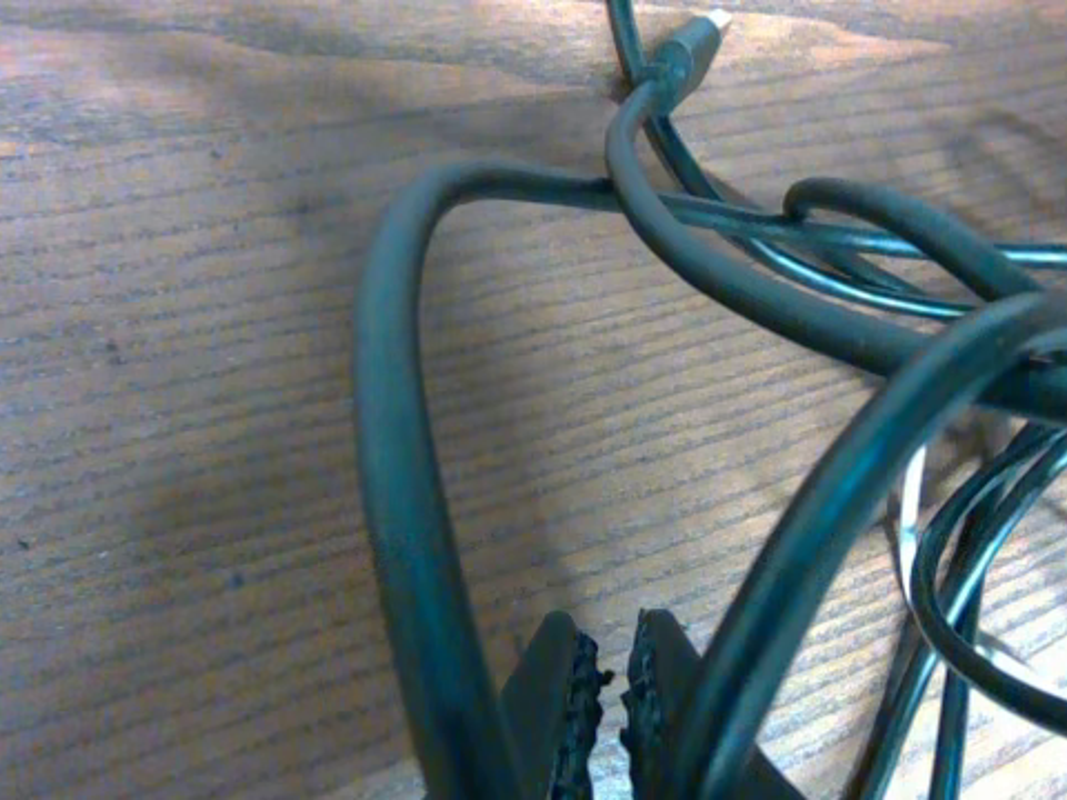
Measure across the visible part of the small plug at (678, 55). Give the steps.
Real size ≈ 1.2 cm
Edge pixels: (658, 45), (707, 69)
Size in pixels = sqrt((707 - 658)^2 + (69 - 45)^2) = 55 px
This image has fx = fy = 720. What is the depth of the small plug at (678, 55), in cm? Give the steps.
Distance = focal length * real size / size in pixels = 720 * 1.2 / 55 = 15.7 cm
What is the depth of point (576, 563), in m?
0.13
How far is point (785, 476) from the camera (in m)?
0.14
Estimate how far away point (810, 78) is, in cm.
16.9
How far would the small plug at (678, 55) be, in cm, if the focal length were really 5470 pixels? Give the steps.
Distance = focal length * real size / size in pixels = 5470 * 1.2 / 55 = 119.3 cm
